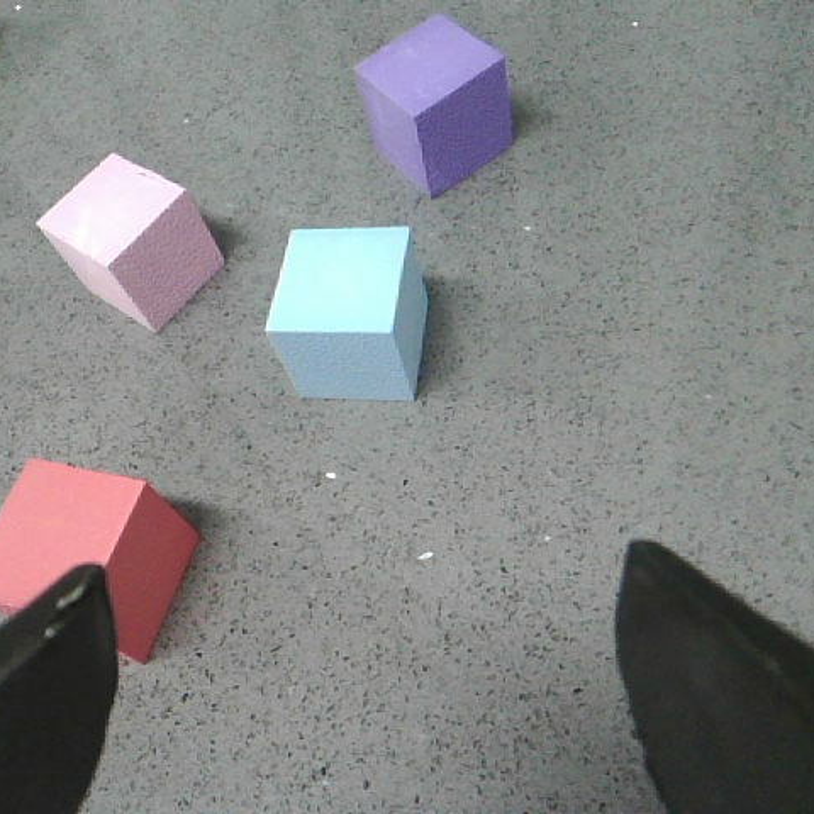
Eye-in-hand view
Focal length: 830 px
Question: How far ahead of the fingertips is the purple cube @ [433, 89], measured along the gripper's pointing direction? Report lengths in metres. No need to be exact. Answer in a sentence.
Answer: The fingertips would draw even with the purple cube @ [433, 89] after a forward move of 0.37 m.

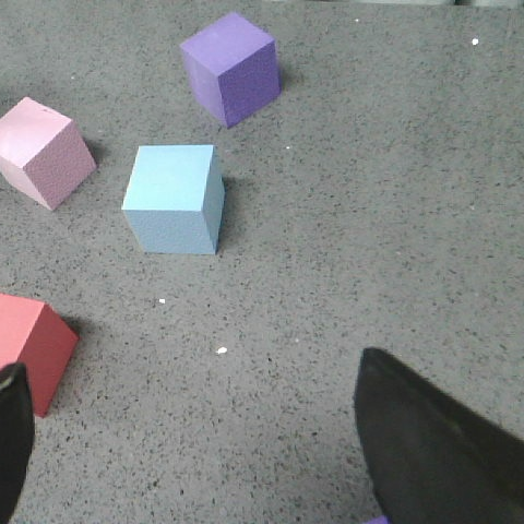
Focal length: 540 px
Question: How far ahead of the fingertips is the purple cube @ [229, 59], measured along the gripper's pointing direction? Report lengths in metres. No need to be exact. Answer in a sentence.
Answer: The fingertips would draw even with the purple cube @ [229, 59] after a forward move of 0.38 m.

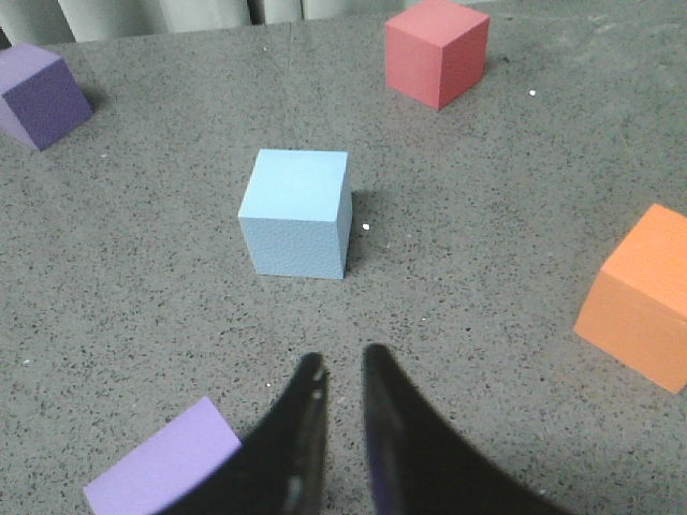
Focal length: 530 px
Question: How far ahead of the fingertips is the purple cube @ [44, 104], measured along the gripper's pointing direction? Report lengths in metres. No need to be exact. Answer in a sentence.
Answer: The fingertips would draw even with the purple cube @ [44, 104] after a forward move of 0.36 m.

